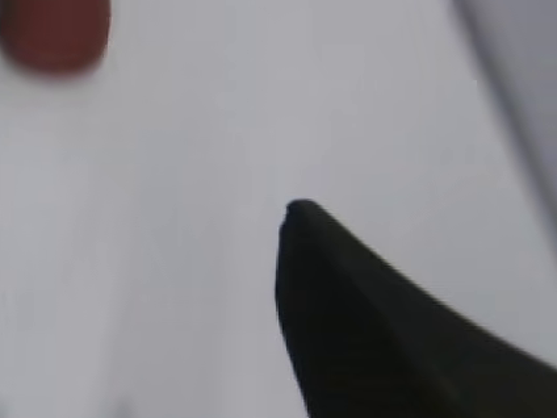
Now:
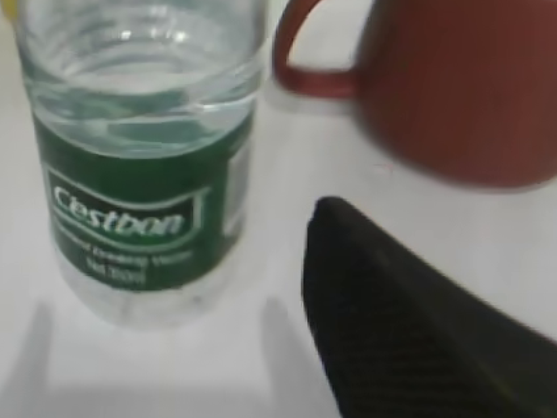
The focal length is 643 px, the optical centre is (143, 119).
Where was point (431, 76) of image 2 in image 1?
[17, 28]
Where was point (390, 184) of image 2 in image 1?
[10, 80]
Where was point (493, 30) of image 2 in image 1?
[31, 6]
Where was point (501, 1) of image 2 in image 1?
out of view
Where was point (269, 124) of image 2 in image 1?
out of view
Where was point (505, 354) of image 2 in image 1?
on the gripper
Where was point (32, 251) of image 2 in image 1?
out of view
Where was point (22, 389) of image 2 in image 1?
out of view
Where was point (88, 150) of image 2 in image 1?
out of view
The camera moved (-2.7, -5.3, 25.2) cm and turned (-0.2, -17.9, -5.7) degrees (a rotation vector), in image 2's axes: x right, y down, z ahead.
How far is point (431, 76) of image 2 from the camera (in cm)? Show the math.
In image 1: (17, 28)
Lens distortion: small
With the camera's turn undone = (17, 28) rotated by (0.2, 17.9, 5.7) degrees = (229, 25)
Disparity in x = 229 − 431 = -202 px
Pixels from centre = 229 − 143 = 86 px
Depth = (focal length × move right − pixels from centre × move ahead) ÷ disparity = (643 × (-2.7) − 86 × 25.2) ÷ (-202) = (-1736.1 − 2167.2) ÷ (-202) = -3903.3 ÷ (-202) = 19.3 cm
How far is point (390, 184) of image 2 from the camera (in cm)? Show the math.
In image 1: (10, 80)
Lens distortion: small
With the camera's turn undone = (10, 80) rotated by (0.2, 17.9, 5.7) degrees = (217, 75)
Disparity in x = 217 − 390 = -173 px
Pixels from centre = 217 − 143 = 74 px
Depth = (focal length × move right − pixels from centre × move ahead) ÷ disparity = (643 × (-2.7) − 74 × 25.2) ÷ (-173) = (-1736.1 − 1864.8) ÷ (-173) = -3600.9 ÷ (-173) = 20.8 cm
